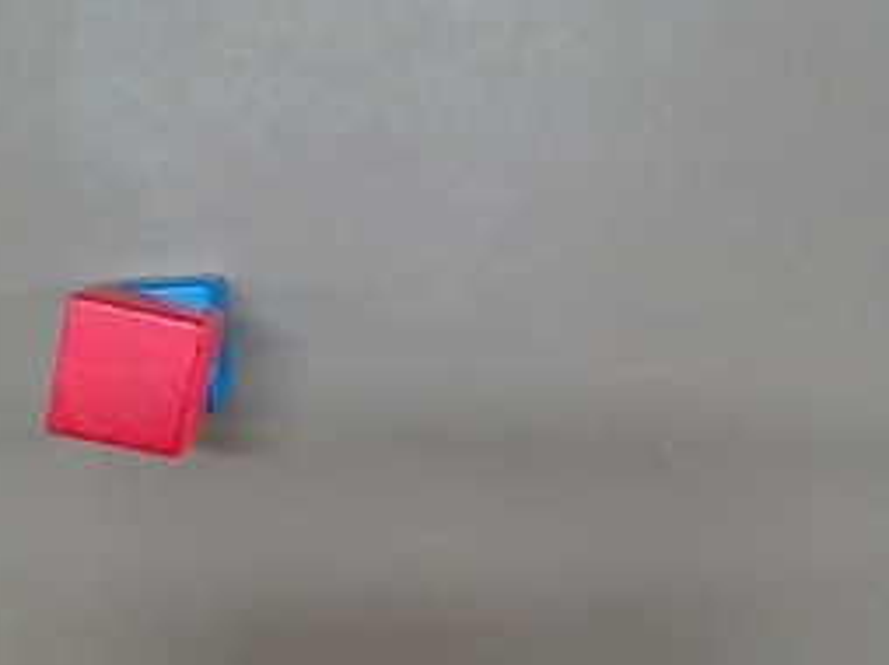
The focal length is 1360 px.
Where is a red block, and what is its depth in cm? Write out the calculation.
Location: (134, 362)
Edges: (57, 355), (208, 385)
Size in the image = sqrt((208 - 57)^2 + (385 - 355)^2) = 154 px
Physical size ≈ 5.2 cm
Depth = focal length * physical size / size in the image = 1360 * 5.2 / 154 = 45.9 cm
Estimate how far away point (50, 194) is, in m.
0.550
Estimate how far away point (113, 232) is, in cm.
55.3
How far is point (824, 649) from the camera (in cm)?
58.0
